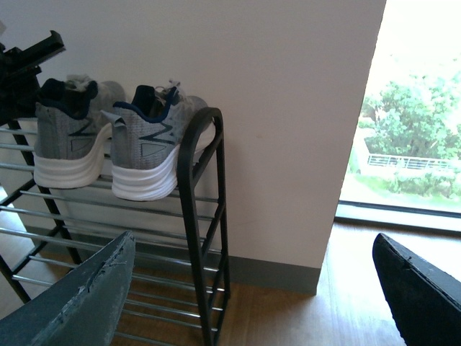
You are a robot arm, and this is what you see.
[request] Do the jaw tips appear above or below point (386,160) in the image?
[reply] below
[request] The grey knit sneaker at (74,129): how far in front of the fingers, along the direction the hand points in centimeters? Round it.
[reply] 26 cm
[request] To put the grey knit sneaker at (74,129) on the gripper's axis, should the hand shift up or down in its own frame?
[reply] down
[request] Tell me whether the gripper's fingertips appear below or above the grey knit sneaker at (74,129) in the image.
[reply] below
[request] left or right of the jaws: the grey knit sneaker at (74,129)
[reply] left
